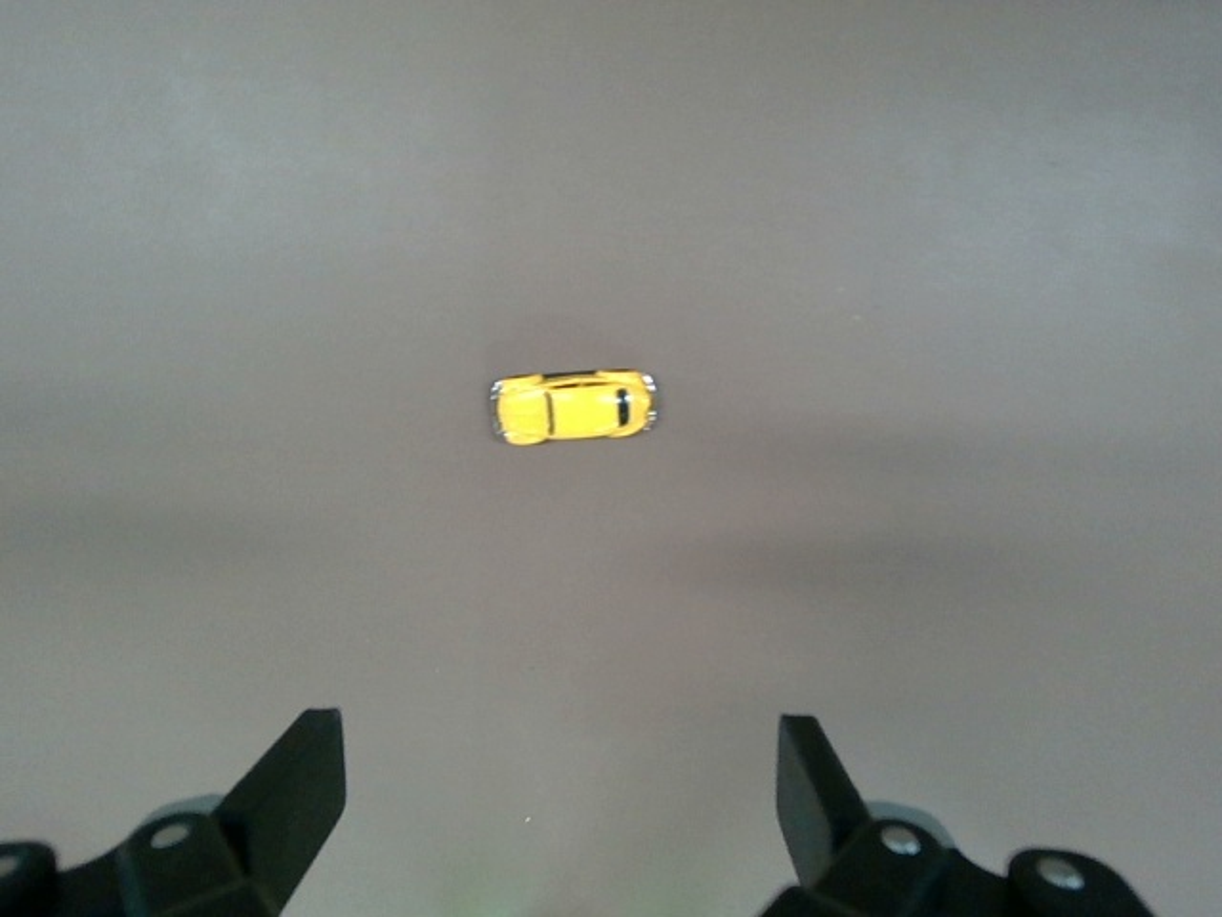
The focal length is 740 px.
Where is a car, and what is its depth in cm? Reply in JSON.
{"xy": [573, 409], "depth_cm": 49.7}
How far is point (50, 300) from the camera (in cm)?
49.2
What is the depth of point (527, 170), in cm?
48.6
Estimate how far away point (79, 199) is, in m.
0.48
